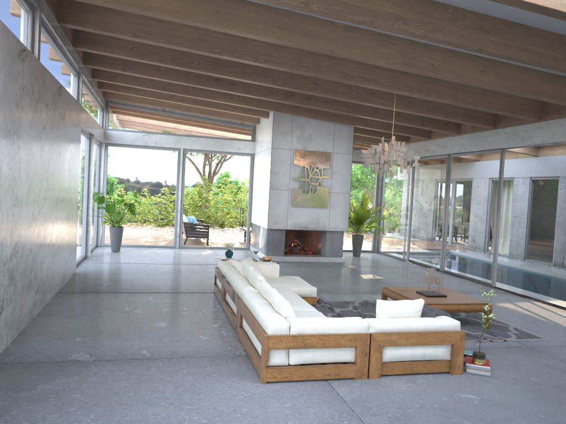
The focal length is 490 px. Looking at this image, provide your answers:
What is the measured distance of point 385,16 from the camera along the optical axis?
16.9 feet

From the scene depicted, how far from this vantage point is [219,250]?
13.1 meters

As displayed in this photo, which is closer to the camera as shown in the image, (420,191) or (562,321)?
(562,321)

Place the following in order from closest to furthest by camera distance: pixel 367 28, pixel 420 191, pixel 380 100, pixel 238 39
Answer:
1. pixel 367 28
2. pixel 238 39
3. pixel 380 100
4. pixel 420 191

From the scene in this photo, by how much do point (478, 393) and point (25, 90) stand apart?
17.3 ft

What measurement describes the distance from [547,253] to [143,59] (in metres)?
11.9

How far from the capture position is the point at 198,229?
13.4 metres

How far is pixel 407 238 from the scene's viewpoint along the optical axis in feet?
42.4

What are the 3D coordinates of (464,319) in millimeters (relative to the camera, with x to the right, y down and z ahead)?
(2530, 1510, 6850)

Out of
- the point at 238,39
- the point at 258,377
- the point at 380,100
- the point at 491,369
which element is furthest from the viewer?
the point at 380,100

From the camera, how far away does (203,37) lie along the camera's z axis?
275 inches

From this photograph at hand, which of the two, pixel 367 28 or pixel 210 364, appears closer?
pixel 210 364

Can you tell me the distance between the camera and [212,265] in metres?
10.5

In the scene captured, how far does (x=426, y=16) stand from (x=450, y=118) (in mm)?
4425

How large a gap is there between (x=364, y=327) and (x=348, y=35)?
3.80 m

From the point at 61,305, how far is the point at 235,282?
2.42m

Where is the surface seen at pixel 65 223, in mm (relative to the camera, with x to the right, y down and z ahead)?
(-3393, 177, 7646)

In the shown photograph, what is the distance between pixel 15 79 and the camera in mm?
4709

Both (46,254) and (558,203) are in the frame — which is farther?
(558,203)

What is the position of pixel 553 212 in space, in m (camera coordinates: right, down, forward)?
(7.56, 0.01, 13.70)

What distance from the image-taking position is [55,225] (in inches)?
271

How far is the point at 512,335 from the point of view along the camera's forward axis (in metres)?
6.18

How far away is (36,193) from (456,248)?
28.3 feet
